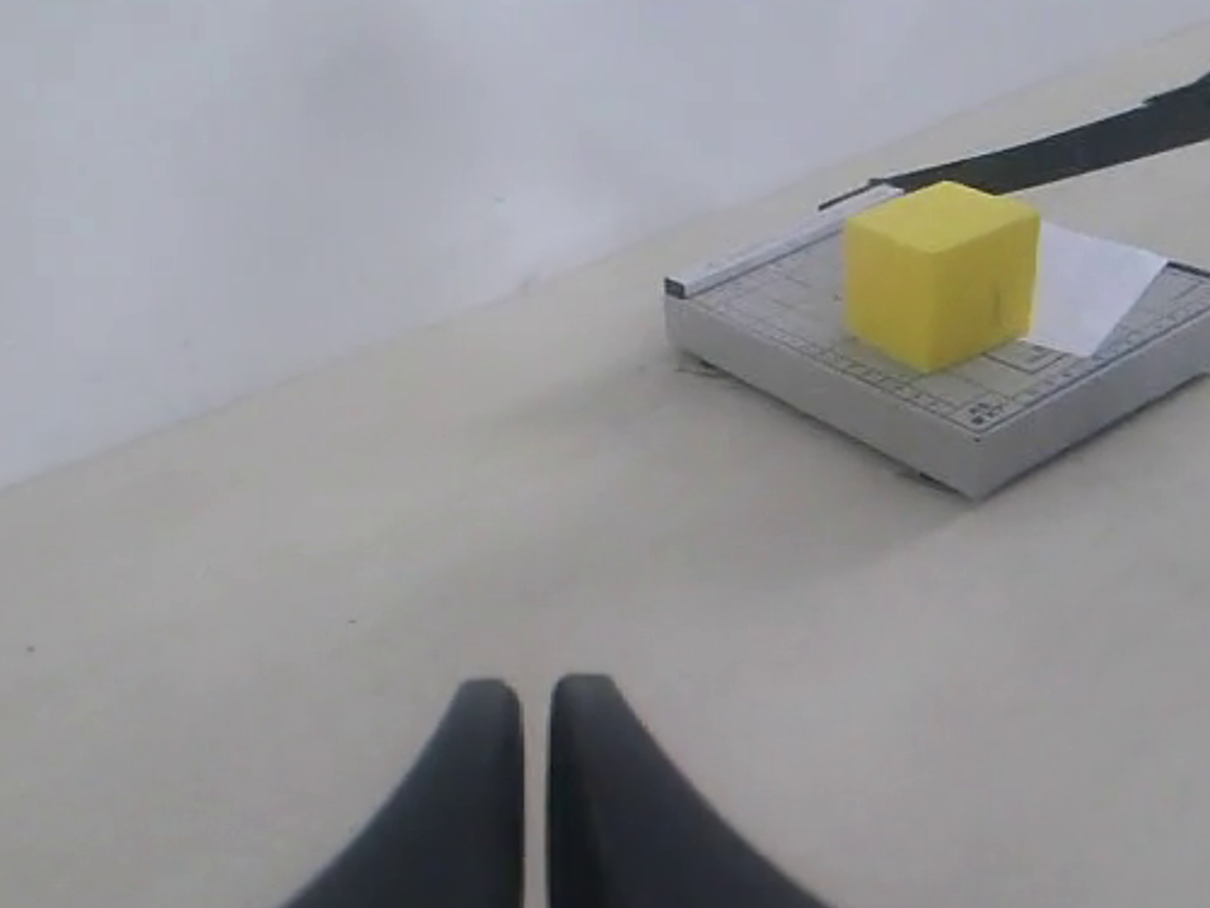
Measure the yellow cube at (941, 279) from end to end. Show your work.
True span ≈ 9.0 cm
Edge pixels: (941, 184), (941, 368)
Span in the image = 368 - 184 = 184 px
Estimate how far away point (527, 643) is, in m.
0.48
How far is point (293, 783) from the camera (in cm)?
44.0
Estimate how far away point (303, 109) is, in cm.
65.9
